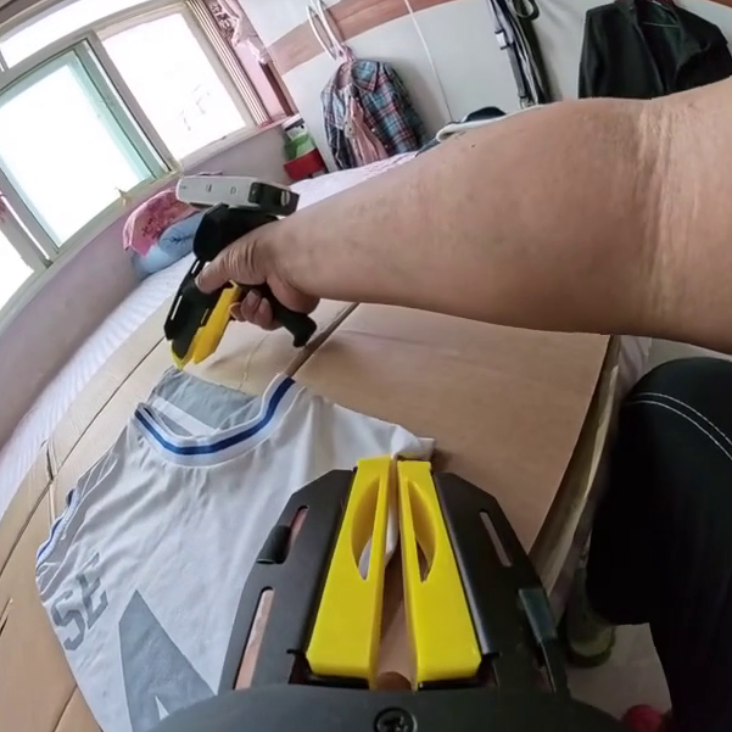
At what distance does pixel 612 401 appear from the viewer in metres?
0.21

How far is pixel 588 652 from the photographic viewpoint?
432 millimetres

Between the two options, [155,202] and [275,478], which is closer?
[275,478]

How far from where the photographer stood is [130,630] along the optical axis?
201mm

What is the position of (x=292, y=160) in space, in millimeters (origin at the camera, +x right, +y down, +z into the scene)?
(-576, -1664, 2535)

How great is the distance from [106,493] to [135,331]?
0.73m

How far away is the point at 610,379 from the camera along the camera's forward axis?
227 millimetres

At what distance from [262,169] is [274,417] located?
9.263 feet

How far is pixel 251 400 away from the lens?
34.4 cm

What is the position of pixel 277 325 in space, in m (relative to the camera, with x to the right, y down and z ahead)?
(-0.089, -0.043, 0.346)

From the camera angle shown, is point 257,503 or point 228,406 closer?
point 257,503

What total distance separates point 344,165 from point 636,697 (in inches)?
108.45

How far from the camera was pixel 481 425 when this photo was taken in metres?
0.23

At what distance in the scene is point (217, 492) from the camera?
0.27 metres

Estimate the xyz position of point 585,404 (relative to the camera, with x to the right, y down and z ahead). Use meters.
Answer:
(0.153, 0.020, 0.211)

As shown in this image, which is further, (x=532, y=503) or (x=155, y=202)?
(x=155, y=202)

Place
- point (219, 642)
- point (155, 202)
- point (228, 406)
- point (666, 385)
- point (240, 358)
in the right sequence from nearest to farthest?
point (219, 642) < point (666, 385) < point (228, 406) < point (240, 358) < point (155, 202)

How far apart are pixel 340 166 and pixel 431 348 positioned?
7.415 feet

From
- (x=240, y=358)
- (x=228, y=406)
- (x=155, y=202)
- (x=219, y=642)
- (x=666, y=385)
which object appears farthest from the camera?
(x=155, y=202)

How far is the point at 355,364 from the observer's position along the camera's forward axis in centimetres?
33.6

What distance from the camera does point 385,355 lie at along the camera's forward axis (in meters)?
0.33

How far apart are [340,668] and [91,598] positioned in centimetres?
39.5

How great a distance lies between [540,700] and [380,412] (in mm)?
245
